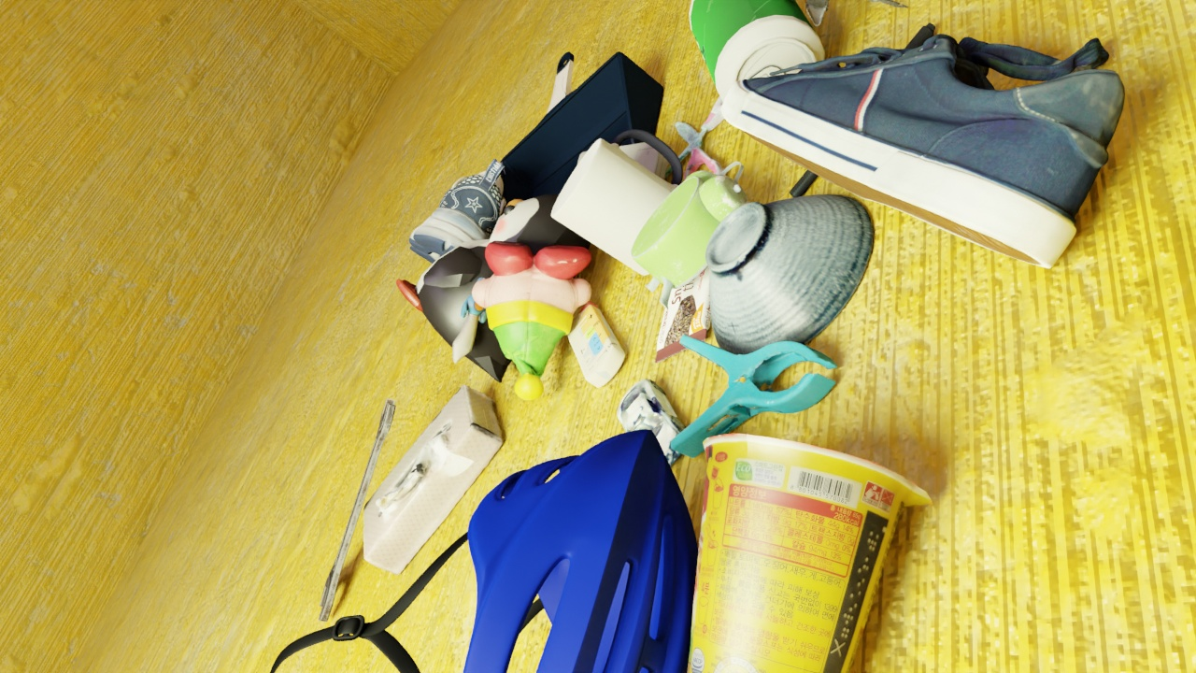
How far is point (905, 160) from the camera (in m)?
0.448
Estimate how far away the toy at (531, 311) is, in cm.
77.4
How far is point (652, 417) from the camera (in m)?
0.600
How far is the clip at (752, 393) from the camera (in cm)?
54.1
